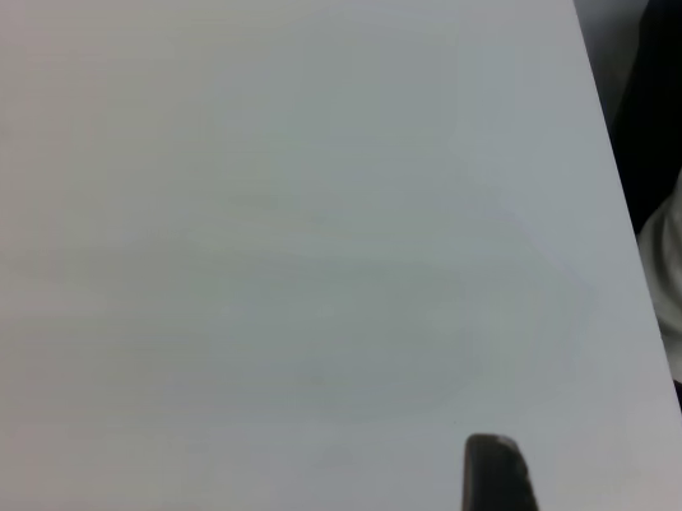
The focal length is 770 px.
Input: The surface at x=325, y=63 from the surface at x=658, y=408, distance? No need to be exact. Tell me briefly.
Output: Roughly 37 centimetres in a straight line.
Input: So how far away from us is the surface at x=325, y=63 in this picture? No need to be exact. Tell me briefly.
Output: 65 centimetres.
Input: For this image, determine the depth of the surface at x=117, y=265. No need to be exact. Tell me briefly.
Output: 53 centimetres.
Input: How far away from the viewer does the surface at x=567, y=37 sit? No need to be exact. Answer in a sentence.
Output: It's about 69 centimetres away.
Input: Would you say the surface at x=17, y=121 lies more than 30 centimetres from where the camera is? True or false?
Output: true
